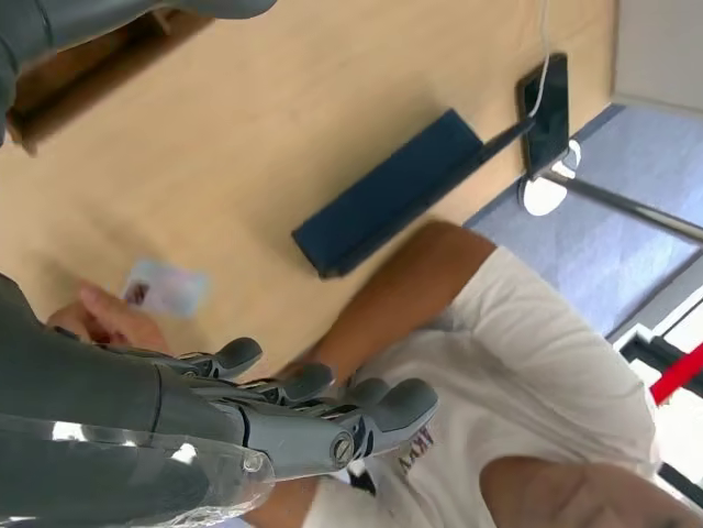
(1) Figure out whether pixel x=461, y=356 or pixel x=13, y=190 is nearer the camera.
a) pixel x=461, y=356 b) pixel x=13, y=190
Solution: b)
(2) distance from camera to pixel x=501, y=287?
a) 41 inches b) 24 inches
Solution: b)
(3) How far is pixel x=553, y=436 from where the picture was taken?
a) 46 inches b) 24 inches
Solution: b)
(4) Compared with pixel x=526, y=429, is pixel x=189, y=55 closer to the camera?
a) Yes b) No
Solution: a)
(5) Estimate how far from the lens pixel x=522, y=425 is.
a) 25 inches b) 40 inches
Solution: a)
